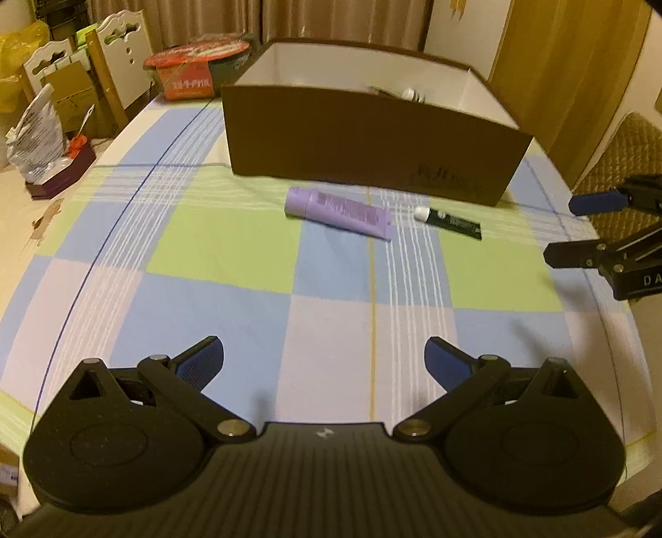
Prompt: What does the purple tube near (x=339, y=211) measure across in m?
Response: 0.031

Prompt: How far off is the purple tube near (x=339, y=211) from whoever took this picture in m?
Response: 0.300

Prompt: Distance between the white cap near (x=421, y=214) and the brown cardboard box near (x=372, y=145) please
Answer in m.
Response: 0.090

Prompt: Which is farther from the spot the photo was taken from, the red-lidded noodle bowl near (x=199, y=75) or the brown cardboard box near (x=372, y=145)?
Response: red-lidded noodle bowl

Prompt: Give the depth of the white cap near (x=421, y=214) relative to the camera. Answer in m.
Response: 0.319

